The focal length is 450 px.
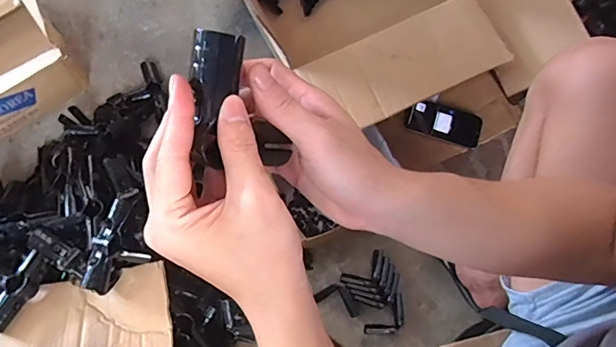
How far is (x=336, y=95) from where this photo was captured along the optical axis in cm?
70.8

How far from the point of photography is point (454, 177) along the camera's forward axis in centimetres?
33.4

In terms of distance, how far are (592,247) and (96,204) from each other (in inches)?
24.79

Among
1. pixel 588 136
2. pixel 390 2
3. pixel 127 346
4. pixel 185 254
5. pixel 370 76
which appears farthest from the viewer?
pixel 390 2

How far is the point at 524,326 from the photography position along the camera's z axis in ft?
1.786

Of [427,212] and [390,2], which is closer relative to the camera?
[427,212]

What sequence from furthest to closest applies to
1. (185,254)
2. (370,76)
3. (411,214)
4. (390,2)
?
(390,2) > (370,76) > (411,214) > (185,254)

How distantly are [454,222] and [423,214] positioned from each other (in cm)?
2.9

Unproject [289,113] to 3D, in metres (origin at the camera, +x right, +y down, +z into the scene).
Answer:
(-0.012, -0.037, 0.282)

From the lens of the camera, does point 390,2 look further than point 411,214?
Yes

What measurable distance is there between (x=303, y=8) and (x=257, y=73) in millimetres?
610

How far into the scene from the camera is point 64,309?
67.7cm

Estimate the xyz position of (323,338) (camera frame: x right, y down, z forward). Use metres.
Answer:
(0.010, 0.101, 0.278)

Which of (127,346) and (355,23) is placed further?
(355,23)

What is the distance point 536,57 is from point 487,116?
199mm

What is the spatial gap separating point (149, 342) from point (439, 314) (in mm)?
473

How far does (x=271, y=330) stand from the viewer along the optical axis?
262 mm

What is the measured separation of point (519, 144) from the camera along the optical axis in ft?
1.802

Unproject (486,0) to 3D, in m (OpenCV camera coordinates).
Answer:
(0.279, -0.271, 0.718)

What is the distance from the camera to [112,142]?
31.23 inches

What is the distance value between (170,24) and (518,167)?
2.590ft

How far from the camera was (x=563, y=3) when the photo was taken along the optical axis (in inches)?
28.34

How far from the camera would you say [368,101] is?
702mm
